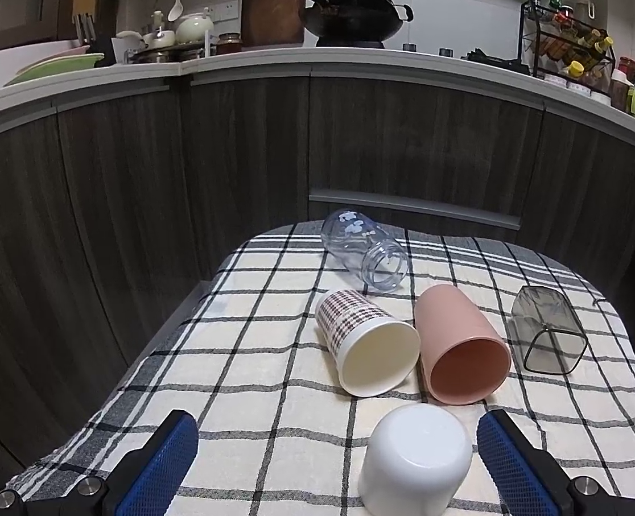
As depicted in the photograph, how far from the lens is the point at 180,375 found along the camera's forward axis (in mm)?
296

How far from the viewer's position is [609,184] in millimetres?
712

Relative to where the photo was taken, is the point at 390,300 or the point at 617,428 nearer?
the point at 617,428

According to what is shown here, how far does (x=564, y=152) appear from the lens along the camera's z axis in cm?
72.8

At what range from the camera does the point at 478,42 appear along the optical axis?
3.571ft

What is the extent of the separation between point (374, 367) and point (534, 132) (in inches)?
31.65

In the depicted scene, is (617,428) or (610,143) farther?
(610,143)

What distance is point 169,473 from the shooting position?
0.08 metres

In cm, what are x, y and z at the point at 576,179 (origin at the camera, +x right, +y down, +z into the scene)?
(69.2, -24.8, 74.5)

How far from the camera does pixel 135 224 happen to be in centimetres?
81.4

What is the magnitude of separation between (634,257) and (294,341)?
1047 millimetres

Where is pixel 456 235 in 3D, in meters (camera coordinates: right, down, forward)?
(0.384, -0.071, 0.919)

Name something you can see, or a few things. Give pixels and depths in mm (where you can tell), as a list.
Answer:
- black-and-cream checked cloth (250, 384): 291 mm
- smooth pink plastic cup (458, 350)
- smoky grey transparent square cup (546, 336)
- round plastic cup (415, 464): 157 mm

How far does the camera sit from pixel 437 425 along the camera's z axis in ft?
0.59

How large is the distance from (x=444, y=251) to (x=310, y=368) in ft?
1.07

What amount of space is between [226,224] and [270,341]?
78.8cm

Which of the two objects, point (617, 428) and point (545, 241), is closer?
point (617, 428)

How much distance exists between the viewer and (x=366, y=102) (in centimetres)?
81.8
